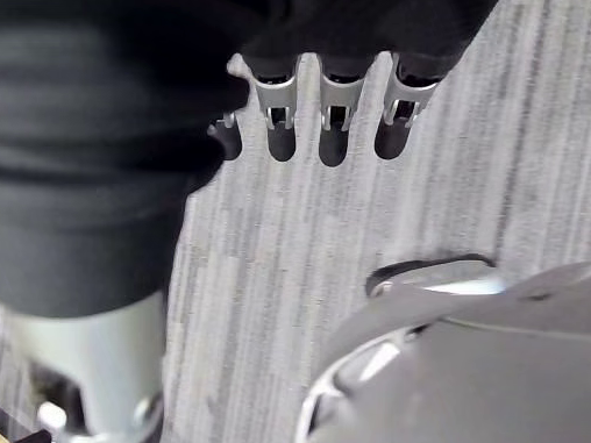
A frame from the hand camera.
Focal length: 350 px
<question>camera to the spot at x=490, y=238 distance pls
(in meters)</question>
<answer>around 0.533 meters</answer>
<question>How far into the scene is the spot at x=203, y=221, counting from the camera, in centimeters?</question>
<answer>around 71.2 centimeters</answer>
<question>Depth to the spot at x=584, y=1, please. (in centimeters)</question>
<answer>around 48.9 centimeters</answer>
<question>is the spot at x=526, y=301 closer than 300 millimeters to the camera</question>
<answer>yes</answer>
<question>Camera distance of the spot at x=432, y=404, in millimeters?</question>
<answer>around 132 millimeters</answer>
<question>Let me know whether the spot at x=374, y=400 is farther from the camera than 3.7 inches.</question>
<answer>yes</answer>
